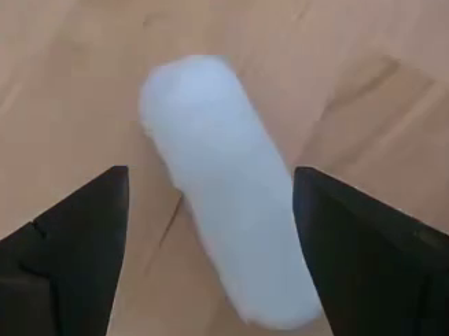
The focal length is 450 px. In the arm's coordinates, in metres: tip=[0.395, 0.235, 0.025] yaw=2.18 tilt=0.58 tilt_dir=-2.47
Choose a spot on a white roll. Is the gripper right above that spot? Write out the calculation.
White roll: at (229, 187)
Where the gripper would land: (214, 186)
Offset right in the picture ≈ 0.004 m
Offset up in the picture ≈ 0.000 m
Picture right, in the arm's axes = (cos(yaw), sin(yaw)) = (cos(2.18), sin(2.18)) = (-0.572, 0.820)
Picture up, in the arm's axes = (-sin(yaw), cos(yaw)) = (-0.820, -0.572)
Move = offset right × picture right + offset up × picture up = 0.004 × (-0.572, 0.820) + 0.000 × (-0.820, -0.572) = (-0.002, 0.003) m
Target = tip + move = (0.395, 0.235) + (-0.002, 0.003) = (0.393, 0.238) m
Distance to move = √((-0.002)² + 0.003²) = 0.004 m
Lined up (within 0.02 m)? 0.004 < 0.02, so yes
